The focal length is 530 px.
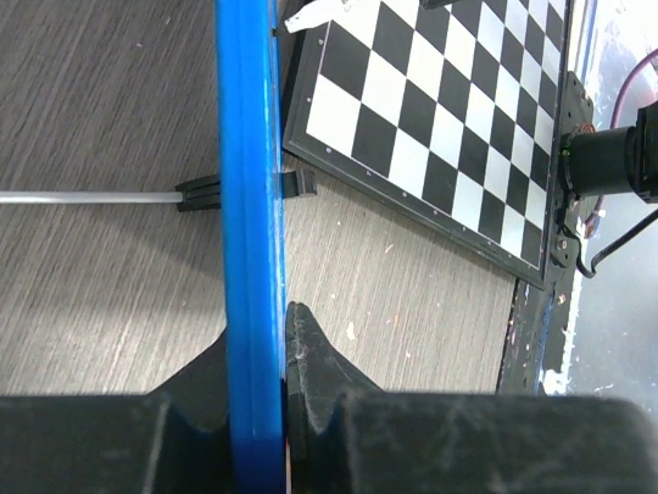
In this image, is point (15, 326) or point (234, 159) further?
point (15, 326)

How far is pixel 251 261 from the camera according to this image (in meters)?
0.068

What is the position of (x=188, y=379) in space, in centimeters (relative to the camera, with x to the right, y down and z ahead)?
(-2.4, 2.2, 8.6)

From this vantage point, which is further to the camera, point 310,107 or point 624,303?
point 624,303

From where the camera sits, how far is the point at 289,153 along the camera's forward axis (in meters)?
0.276

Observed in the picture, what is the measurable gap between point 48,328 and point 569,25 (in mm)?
555

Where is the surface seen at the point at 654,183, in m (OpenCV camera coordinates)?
(0.280, -0.055, 0.478)

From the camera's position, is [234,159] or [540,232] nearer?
[234,159]

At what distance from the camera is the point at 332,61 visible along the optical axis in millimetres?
297

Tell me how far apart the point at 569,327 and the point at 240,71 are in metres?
0.570

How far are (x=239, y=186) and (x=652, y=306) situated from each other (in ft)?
2.775

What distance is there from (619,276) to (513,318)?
274mm

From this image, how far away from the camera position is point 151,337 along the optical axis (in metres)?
0.235

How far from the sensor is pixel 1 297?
7.51 inches

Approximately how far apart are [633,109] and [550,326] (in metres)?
0.366

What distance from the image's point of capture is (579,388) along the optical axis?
580 millimetres

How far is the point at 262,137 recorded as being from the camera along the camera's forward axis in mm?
68

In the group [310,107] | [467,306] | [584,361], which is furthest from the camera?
[584,361]

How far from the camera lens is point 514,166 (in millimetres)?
449

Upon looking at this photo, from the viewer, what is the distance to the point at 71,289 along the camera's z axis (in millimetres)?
210

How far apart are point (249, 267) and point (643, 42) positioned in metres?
0.887

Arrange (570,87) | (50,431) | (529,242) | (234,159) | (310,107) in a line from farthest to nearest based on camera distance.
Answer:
1. (570,87)
2. (529,242)
3. (310,107)
4. (234,159)
5. (50,431)

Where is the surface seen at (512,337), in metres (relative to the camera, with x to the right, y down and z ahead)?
(0.161, 0.080, 0.481)
